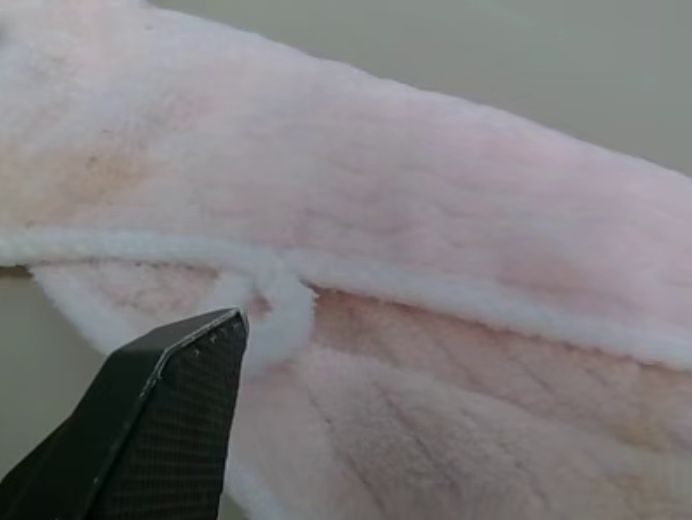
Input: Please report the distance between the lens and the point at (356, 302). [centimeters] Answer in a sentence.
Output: The point at (356, 302) sits about 17.3cm away.
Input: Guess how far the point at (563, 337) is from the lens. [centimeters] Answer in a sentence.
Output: I'd estimate 16.4cm.
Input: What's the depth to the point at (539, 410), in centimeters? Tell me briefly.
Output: Close to 15.0cm.
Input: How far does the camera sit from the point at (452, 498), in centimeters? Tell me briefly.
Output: Roughly 13.5cm.
